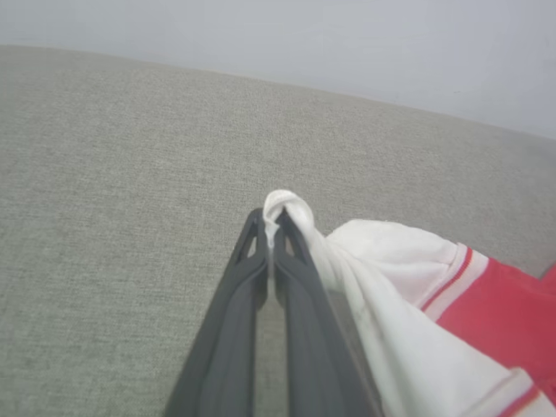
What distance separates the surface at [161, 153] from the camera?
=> 0.232 m.
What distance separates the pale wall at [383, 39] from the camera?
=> 0.484 m.
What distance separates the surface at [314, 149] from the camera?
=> 0.272 m.
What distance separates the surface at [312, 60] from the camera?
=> 0.509 m.
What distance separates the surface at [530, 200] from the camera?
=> 0.281 m.
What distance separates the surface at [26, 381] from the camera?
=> 0.126 m.
